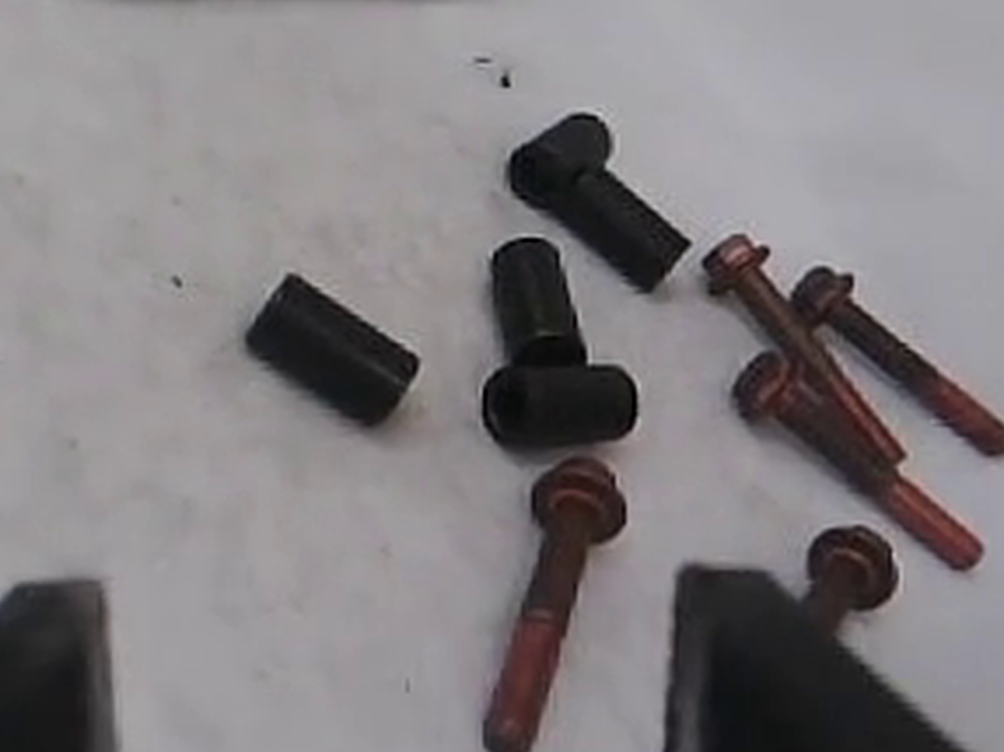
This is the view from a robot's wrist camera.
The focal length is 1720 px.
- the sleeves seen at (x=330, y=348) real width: 1.8cm
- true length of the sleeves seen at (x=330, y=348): 3.3cm
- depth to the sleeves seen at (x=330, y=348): 34.5cm
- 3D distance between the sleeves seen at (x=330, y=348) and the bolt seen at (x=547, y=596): 6.4cm
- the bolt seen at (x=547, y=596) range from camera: 33.0cm
